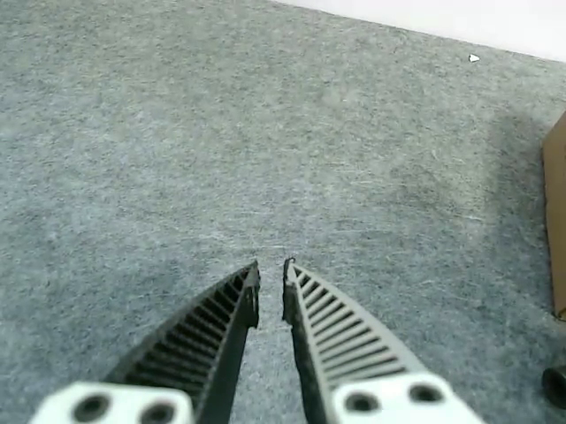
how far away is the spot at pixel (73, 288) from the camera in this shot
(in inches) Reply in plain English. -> The depth is 8.4 inches.
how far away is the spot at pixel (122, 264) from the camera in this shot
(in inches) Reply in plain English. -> The depth is 8.8 inches.
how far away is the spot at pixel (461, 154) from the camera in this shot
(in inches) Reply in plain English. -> The depth is 11.7 inches.
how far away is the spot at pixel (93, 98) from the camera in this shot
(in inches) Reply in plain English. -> The depth is 12.4 inches.
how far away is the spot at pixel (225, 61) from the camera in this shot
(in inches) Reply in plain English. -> The depth is 14.1 inches.
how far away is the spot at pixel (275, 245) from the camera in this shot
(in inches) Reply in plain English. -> The depth is 9.3 inches.
